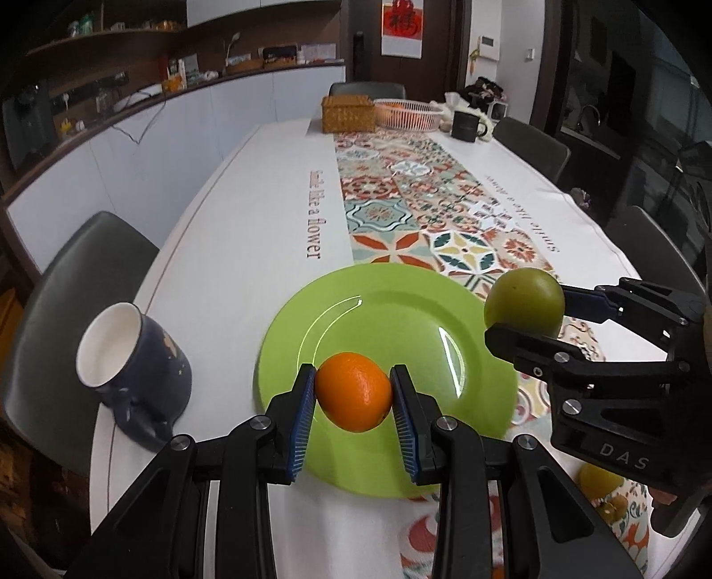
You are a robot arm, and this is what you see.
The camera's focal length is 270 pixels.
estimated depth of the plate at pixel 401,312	26.1cm
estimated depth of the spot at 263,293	28.6cm
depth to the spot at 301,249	33.4cm
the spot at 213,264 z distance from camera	31.9cm
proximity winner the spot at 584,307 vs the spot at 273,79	the spot at 584,307
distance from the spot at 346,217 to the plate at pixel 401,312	18.6cm
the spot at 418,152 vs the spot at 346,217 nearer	the spot at 346,217
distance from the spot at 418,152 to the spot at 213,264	53.6cm
